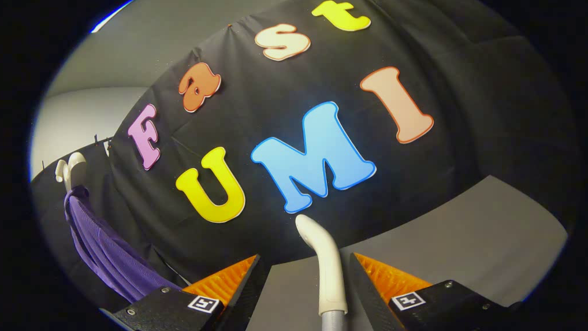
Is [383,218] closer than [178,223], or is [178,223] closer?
[383,218]

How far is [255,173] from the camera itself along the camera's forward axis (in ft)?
2.301

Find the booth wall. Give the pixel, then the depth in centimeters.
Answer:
[287,238], 70.7 centimeters

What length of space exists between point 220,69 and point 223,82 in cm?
8.0

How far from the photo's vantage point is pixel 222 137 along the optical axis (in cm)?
70.6

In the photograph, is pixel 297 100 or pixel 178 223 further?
pixel 178 223

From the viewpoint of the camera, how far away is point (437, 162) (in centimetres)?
56.8

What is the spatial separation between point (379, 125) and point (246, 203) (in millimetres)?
597

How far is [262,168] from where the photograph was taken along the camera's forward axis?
695 millimetres

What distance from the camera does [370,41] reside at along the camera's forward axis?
0.542 meters

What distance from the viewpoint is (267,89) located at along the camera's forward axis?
0.654 meters

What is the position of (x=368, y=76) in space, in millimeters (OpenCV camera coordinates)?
(261, -373, 574)

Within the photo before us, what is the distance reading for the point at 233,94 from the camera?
2.222 feet

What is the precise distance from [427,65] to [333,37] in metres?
0.380

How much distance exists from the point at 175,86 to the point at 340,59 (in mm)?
752

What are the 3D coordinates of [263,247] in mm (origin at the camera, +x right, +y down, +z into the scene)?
(-135, 393, 722)

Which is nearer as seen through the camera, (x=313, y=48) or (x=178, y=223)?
(x=313, y=48)

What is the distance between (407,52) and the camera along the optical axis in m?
0.505
